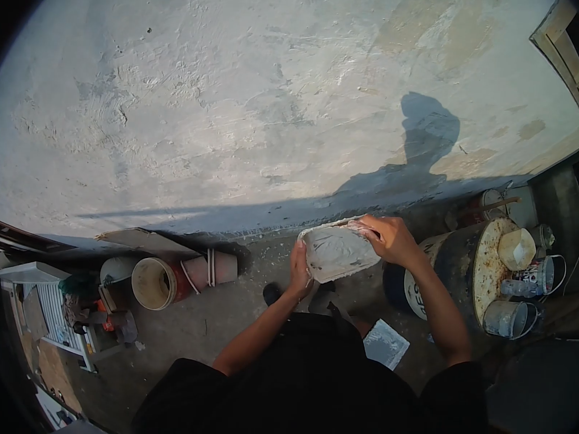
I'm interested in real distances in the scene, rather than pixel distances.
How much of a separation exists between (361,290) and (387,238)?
126.8 cm

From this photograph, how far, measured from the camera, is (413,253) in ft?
1.121

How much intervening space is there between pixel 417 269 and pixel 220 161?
47.9 cm

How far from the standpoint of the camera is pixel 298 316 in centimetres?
50.7

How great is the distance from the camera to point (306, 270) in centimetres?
41.9

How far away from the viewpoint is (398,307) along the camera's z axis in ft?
4.691

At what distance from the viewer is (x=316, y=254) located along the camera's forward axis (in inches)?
18.93

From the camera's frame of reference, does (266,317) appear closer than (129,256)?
Yes

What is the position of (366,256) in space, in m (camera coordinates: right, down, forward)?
(0.179, 0.093, 0.494)

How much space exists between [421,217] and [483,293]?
1.075 meters

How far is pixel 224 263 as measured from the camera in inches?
51.82

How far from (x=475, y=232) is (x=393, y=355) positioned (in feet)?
2.497

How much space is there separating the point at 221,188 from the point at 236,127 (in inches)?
11.65

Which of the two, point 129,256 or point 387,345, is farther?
point 129,256

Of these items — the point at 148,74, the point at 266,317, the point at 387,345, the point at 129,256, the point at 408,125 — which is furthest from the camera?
the point at 129,256

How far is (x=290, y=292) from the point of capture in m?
0.428

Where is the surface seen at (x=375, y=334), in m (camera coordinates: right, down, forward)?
(0.427, 0.601, 0.948)

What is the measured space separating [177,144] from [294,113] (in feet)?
0.802

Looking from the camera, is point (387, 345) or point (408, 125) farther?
point (387, 345)

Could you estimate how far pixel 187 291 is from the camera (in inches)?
52.83

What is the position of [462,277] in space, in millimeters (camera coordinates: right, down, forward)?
(697, 250, 676)

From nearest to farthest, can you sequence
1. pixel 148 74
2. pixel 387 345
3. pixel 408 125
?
pixel 148 74
pixel 408 125
pixel 387 345

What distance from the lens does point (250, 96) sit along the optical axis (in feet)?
1.054
